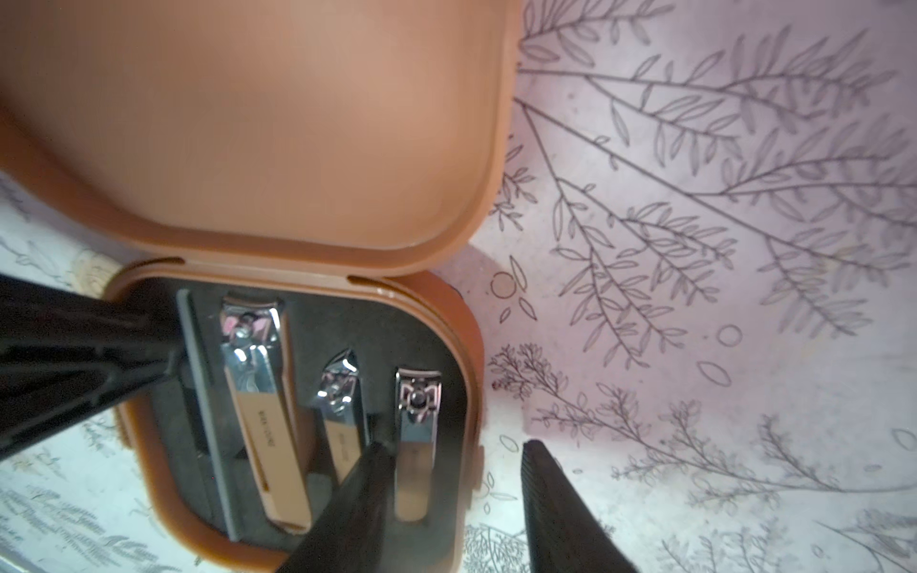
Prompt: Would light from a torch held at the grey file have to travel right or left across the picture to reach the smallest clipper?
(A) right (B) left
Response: A

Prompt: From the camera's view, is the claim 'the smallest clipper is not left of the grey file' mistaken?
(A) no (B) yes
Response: A

